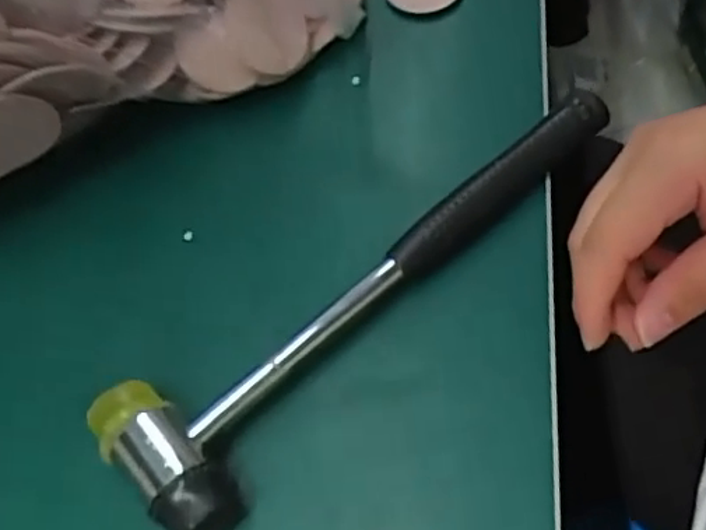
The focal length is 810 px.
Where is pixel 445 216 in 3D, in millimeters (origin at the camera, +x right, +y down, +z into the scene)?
(41, -22, 357)

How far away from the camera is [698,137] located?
11.34 inches

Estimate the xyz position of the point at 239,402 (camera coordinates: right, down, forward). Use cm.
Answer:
(-4.4, 5.5, 33.8)

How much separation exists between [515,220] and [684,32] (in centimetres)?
98.4

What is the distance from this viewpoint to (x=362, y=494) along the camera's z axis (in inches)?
12.81

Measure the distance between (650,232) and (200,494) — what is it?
19.2cm

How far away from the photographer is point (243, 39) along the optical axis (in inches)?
15.66

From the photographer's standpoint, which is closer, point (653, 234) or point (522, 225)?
point (653, 234)

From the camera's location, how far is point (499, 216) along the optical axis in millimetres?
372

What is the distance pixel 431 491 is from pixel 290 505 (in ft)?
0.184

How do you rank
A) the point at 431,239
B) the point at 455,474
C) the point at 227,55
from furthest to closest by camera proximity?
the point at 227,55, the point at 431,239, the point at 455,474

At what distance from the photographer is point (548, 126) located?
38.0 centimetres

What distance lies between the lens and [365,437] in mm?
334

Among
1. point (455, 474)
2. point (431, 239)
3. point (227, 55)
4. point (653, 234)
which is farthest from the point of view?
point (227, 55)

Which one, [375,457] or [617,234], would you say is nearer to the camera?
[617,234]

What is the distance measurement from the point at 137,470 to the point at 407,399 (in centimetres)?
10.6

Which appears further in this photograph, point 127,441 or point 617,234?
point 127,441

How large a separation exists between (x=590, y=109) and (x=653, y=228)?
11.1 cm

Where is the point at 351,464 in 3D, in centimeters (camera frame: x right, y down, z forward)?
(0.0, 8.0, 33.0)

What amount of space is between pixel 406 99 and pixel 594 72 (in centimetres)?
72.2

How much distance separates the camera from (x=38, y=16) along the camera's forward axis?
0.358 m

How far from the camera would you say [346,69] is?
42.8 cm

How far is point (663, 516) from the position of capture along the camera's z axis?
1.640 feet
